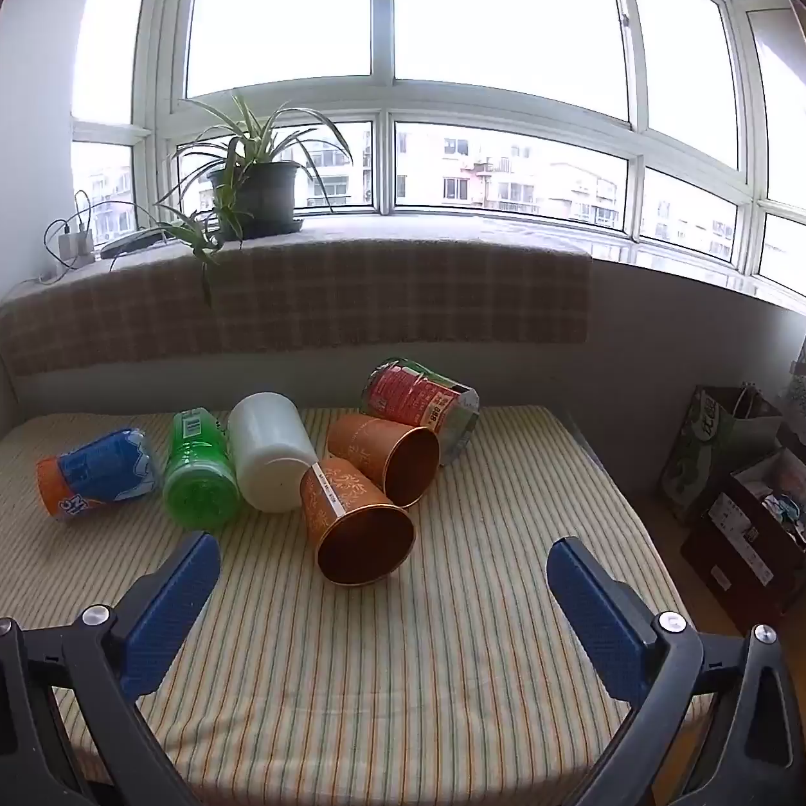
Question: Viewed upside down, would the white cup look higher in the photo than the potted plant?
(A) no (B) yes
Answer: B

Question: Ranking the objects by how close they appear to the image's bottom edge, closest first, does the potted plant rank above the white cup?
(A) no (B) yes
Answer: A

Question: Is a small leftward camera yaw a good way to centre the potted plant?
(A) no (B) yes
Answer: B

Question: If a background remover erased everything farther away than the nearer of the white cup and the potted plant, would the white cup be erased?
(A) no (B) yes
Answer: A

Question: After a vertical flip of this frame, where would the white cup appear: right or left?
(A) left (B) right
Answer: A

